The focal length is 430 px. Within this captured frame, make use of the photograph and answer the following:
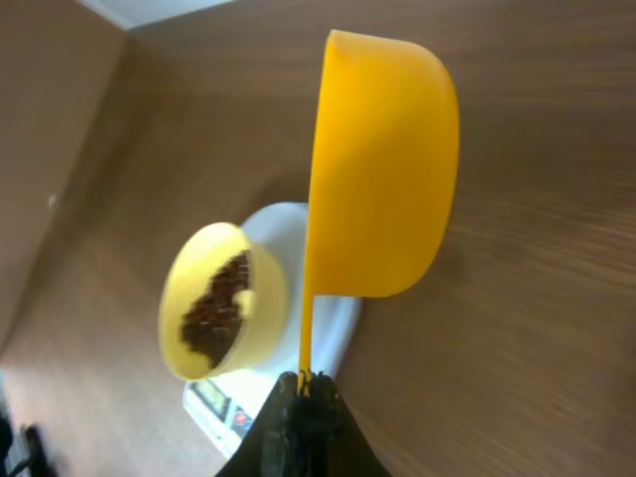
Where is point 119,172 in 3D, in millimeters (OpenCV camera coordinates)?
(-349, -115, 748)

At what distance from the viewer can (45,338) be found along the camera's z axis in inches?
30.19

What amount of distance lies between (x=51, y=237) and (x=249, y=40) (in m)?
0.65

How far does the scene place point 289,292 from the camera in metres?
0.31

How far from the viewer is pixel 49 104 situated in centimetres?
88.9

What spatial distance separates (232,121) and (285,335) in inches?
12.60

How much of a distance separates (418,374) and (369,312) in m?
0.06

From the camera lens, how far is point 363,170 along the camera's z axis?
0.299ft

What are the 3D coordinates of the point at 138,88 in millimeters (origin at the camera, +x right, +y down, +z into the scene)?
(-341, -286, 806)

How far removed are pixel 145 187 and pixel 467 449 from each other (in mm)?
575

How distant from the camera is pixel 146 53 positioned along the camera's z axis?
833 millimetres

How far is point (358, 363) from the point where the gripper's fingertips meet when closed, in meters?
0.23

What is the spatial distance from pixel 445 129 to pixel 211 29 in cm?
66.1

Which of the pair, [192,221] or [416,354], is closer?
[416,354]

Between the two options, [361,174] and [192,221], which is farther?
[192,221]

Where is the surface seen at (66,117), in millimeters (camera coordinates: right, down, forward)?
(-544, -263, 914)

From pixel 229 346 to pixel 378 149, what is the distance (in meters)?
0.28

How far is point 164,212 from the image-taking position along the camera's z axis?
589mm

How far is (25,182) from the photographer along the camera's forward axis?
898mm

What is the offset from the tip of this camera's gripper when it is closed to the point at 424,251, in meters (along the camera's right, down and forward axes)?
(0.026, -0.032, 0.004)

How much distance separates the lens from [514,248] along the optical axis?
0.867 ft

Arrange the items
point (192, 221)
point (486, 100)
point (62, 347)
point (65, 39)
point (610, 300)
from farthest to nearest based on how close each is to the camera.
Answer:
point (65, 39), point (62, 347), point (192, 221), point (486, 100), point (610, 300)

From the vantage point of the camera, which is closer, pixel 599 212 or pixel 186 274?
pixel 599 212

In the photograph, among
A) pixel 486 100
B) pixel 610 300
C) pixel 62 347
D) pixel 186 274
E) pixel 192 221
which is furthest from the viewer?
pixel 62 347

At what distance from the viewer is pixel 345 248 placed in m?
0.09

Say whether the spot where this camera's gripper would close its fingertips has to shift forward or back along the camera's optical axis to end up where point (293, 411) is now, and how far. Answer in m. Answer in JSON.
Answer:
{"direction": "back", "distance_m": 0.020}

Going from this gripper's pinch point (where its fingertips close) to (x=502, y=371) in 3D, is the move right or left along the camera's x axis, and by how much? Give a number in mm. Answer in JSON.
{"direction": "right", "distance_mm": 109}
